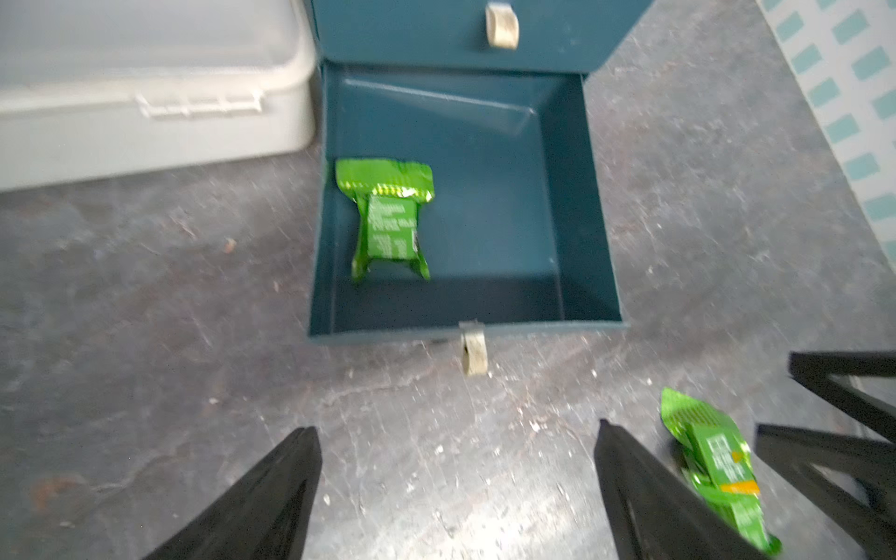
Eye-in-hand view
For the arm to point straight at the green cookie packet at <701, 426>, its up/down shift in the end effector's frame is 5 in down.
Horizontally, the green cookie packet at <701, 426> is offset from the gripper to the right.
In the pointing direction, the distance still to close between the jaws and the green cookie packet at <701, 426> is 4 in.
